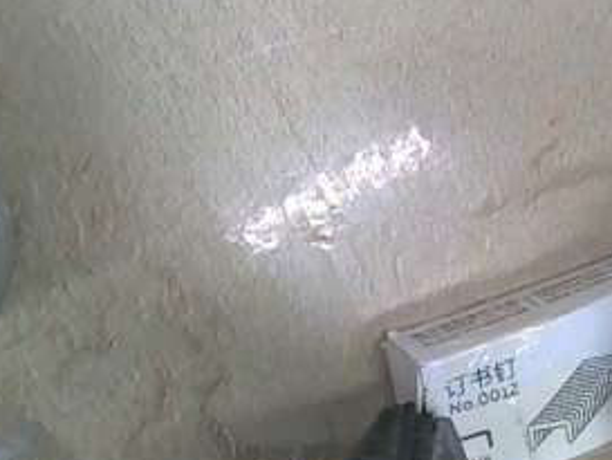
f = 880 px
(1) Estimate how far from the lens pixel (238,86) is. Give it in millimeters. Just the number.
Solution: 140
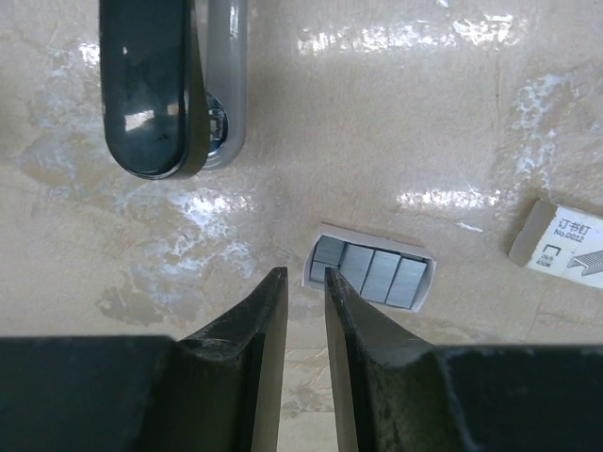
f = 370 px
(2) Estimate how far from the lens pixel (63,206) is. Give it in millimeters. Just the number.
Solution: 188
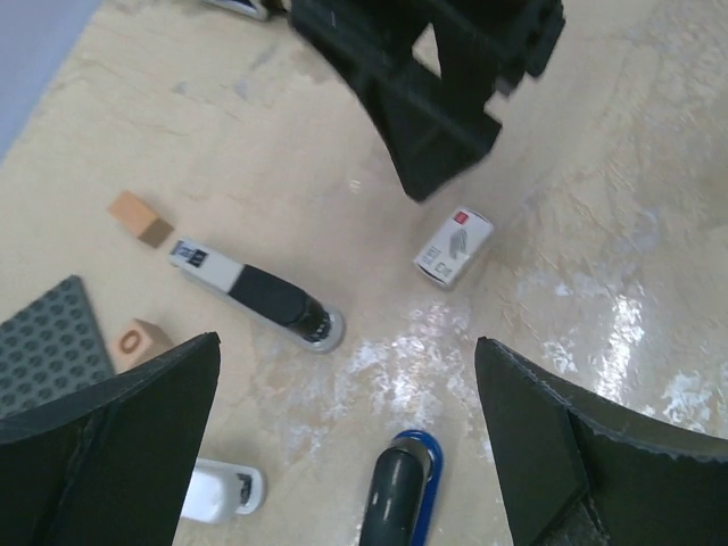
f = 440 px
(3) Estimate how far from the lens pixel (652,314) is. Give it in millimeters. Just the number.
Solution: 289
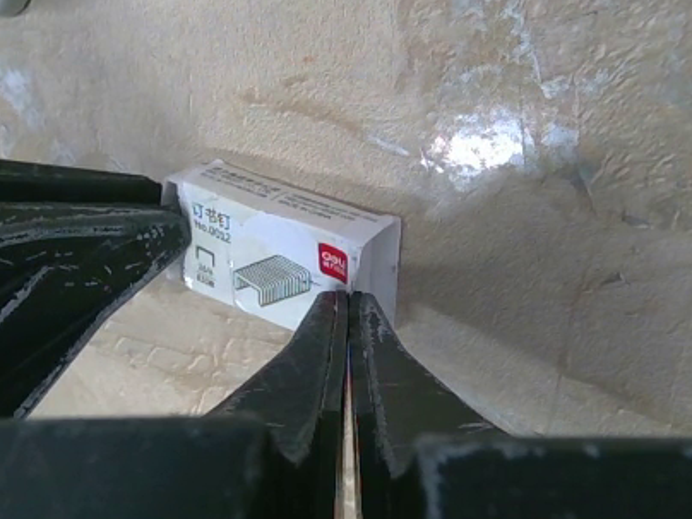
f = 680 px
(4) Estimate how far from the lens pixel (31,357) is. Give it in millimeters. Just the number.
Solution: 151
